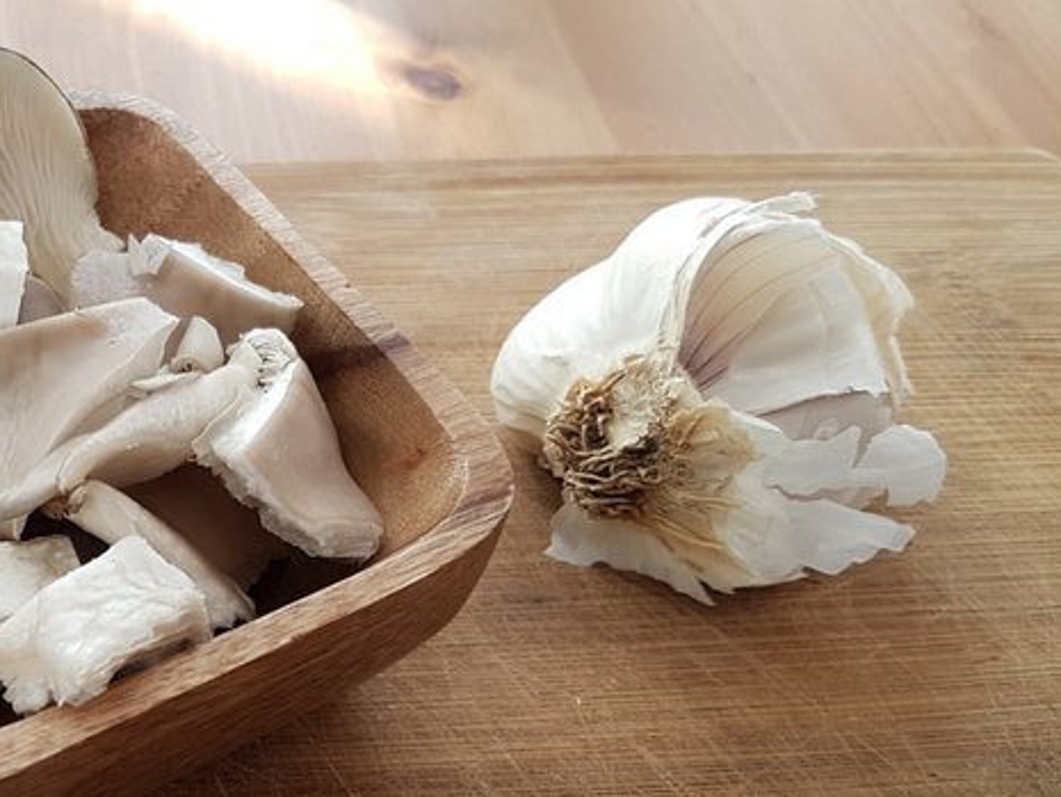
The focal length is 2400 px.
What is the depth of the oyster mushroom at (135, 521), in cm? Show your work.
Opposite edges: (75, 490), (251, 618)
Real size ≈ 2.3 cm
Apparent size = √((251 − 75)² + (618 − 490)²) = 218 px
Depth = focal length × real size / apparent size = 2400 × 2.3 / 218 = 25.3 cm
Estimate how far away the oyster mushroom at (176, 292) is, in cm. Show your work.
Opposite edges: (76, 262), (301, 311)
Real size ≈ 2.6 cm
Apparent size = √((301 − 76)² + (311 − 262)²) = 230 px
Depth = focal length × real size / apparent size = 2400 × 2.6 / 230 = 27.1 cm
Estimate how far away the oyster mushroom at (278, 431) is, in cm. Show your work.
Opposite edges: (249, 331), (359, 562)
Real size ≈ 2.8 cm
Apparent size = √((359 − 249)² + (562 − 331)²) = 256 px
Depth = focal length × real size / apparent size = 2400 × 2.8 / 256 = 26.2 cm
